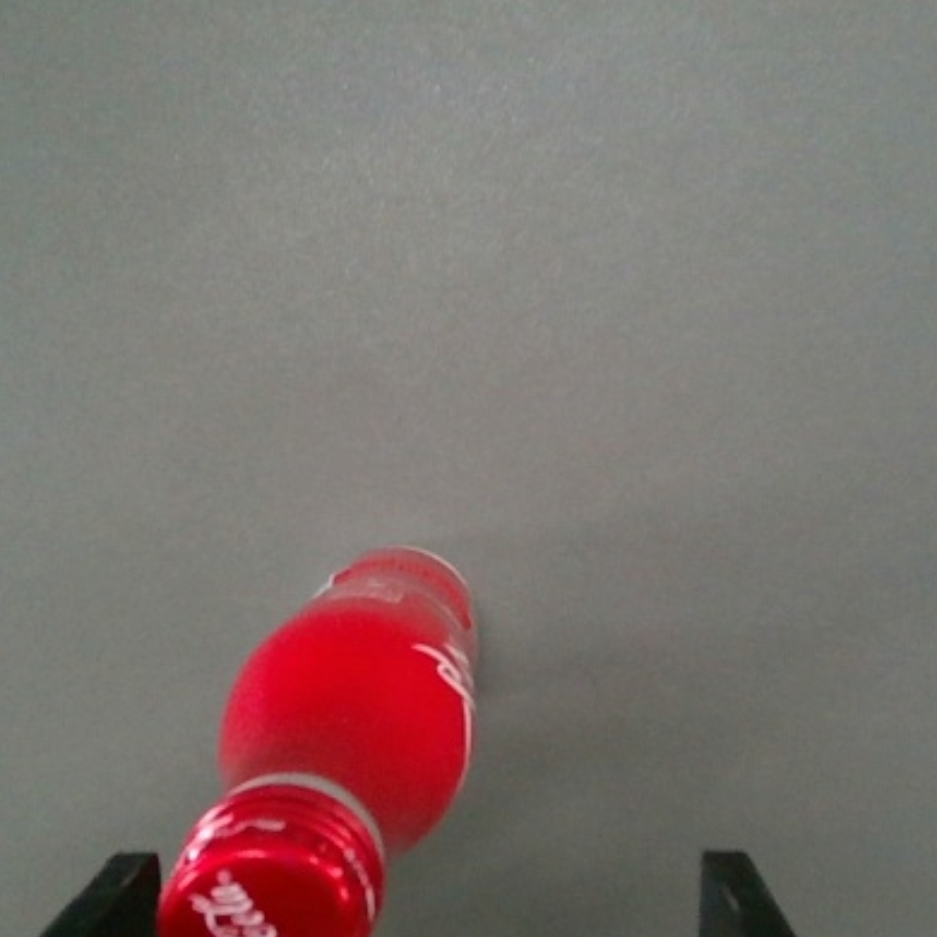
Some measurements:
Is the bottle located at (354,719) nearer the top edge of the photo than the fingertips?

Yes.

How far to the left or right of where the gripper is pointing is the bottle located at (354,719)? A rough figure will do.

Left: 1 cm.

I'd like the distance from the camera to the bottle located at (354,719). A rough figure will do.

Around 15 cm.

